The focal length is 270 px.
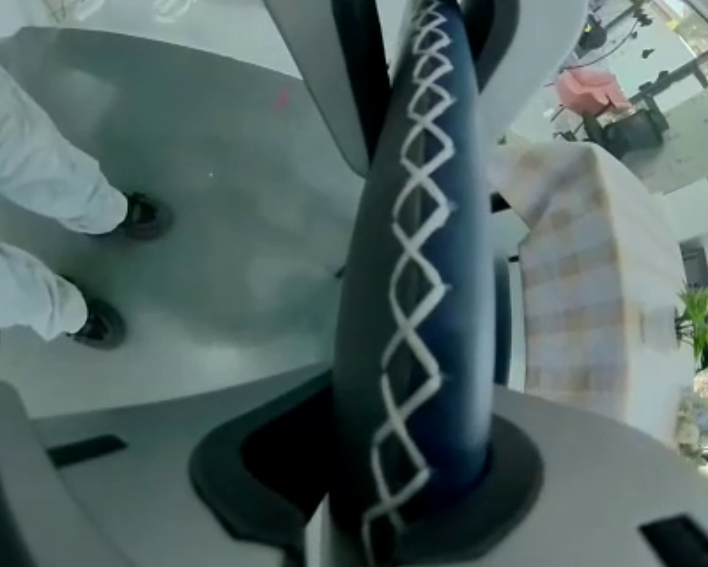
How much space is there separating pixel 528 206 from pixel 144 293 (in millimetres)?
1002

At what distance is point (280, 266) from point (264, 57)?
42.29 inches

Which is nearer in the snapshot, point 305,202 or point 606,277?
point 606,277

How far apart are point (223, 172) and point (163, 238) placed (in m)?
0.30

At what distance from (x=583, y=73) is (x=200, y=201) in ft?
14.16

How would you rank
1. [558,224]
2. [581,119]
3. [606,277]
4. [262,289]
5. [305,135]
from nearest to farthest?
[606,277] < [558,224] < [262,289] < [305,135] < [581,119]

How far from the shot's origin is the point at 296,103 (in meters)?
0.99

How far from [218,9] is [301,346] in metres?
1.79

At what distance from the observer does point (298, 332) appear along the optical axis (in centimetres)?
87.4

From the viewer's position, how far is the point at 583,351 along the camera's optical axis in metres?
0.26

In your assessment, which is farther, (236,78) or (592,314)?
(236,78)

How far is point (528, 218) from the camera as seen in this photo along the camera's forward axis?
0.41 metres

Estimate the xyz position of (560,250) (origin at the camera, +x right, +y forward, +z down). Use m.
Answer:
(0.292, 0.314, -0.038)

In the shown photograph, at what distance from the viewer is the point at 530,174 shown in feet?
1.21

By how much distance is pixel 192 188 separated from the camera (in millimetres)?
787

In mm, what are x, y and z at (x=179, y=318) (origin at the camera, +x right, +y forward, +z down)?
(-523, 745, 117)

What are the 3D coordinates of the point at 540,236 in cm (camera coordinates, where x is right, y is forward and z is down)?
(29.1, 35.4, -6.5)

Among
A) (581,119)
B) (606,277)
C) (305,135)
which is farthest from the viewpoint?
(581,119)

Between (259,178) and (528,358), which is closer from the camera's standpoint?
(528,358)

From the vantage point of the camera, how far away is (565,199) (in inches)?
12.27

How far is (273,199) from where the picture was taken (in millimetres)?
896

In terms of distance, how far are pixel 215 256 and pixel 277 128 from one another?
22.04 inches

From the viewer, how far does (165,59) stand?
770mm
